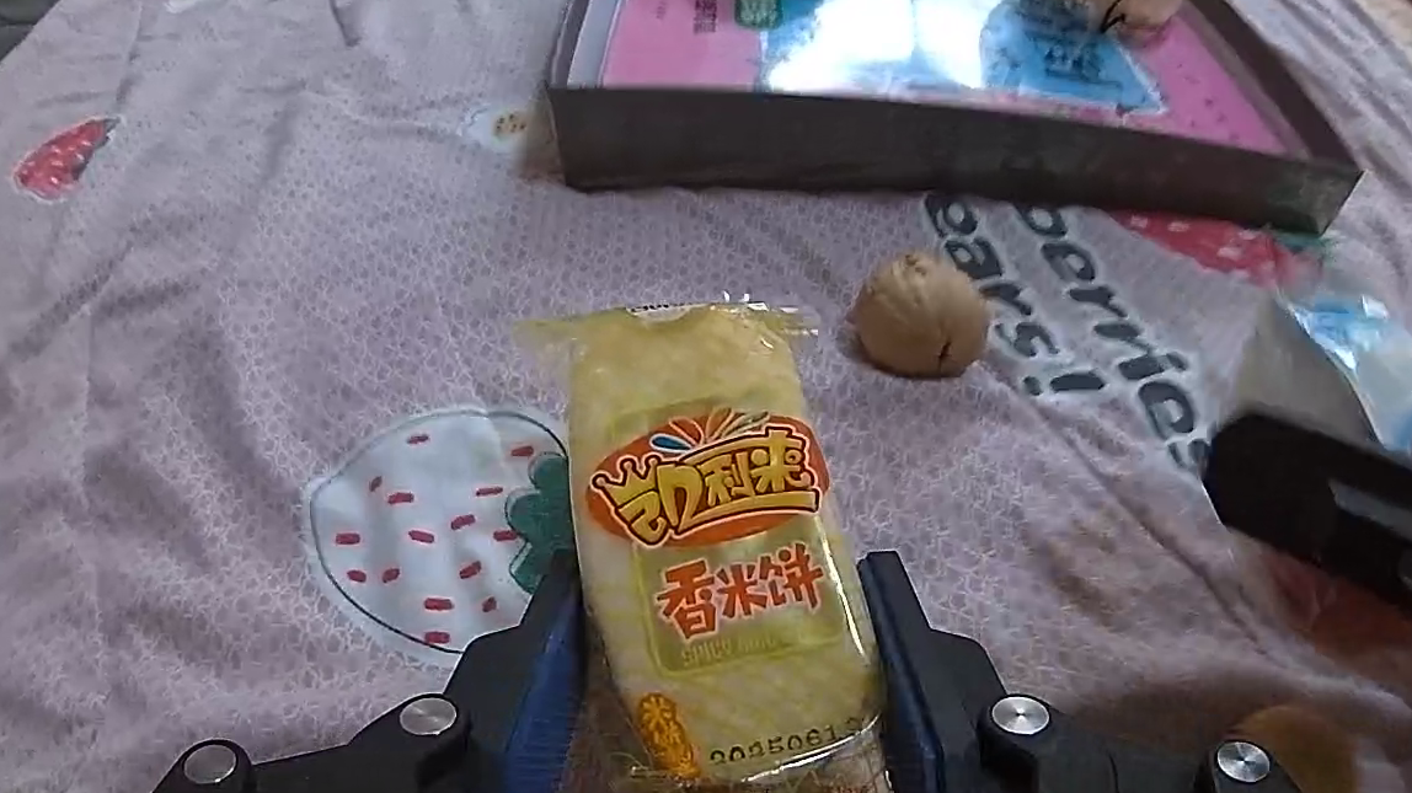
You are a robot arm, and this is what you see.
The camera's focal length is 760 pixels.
Is the measured width of the walnut below 0.02 m? Write 1 for yes and 0 for no.
Answer: 0
So to get the walnut to the yellow rice-cracker packet, are we moving it closer to the camera or farther from the camera?
Answer: Closer
quick one: does the yellow rice-cracker packet move right or left to get to the grey shallow tray located at (929,148)?
Answer: Right
